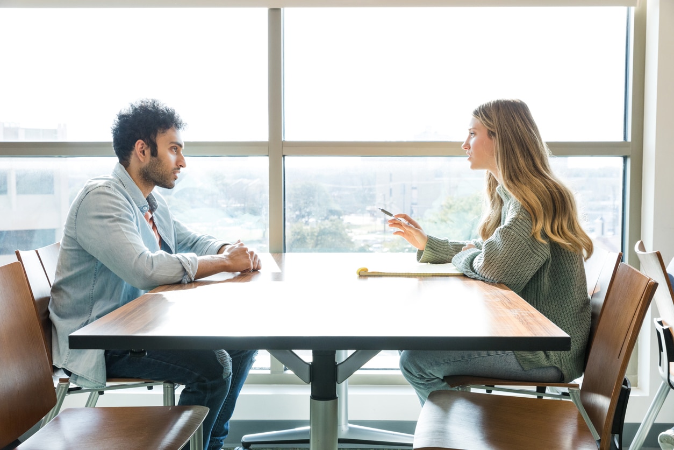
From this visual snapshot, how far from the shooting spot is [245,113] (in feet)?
8.77

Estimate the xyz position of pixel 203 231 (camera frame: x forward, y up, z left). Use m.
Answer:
(2.71, -0.03, 0.65)

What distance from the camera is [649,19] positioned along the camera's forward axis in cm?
249

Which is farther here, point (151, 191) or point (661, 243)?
point (661, 243)

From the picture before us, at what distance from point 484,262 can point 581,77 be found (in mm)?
1413

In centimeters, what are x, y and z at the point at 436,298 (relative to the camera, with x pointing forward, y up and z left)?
(144, -19, -26)

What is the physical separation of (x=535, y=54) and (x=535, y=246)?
53.0 inches

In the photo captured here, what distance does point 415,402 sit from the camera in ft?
8.49

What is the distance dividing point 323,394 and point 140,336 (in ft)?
1.70

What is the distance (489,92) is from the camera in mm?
2639

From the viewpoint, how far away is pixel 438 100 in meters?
2.65

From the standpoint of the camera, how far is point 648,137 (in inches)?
98.6

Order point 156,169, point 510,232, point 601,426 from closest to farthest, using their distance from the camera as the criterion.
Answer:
point 601,426 → point 510,232 → point 156,169

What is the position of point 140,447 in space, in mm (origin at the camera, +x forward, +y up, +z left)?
(1235, -490, 434)

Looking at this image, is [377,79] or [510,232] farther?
[377,79]

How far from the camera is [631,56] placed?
256 centimetres

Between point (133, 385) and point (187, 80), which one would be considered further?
point (187, 80)

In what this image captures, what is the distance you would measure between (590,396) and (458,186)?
4.73 ft

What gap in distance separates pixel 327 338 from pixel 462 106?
1.87 m

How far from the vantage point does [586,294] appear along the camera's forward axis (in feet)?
5.51

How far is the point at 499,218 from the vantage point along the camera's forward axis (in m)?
2.11

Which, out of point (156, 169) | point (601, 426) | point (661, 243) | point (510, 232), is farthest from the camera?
point (661, 243)

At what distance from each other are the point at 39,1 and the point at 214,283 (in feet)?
5.79
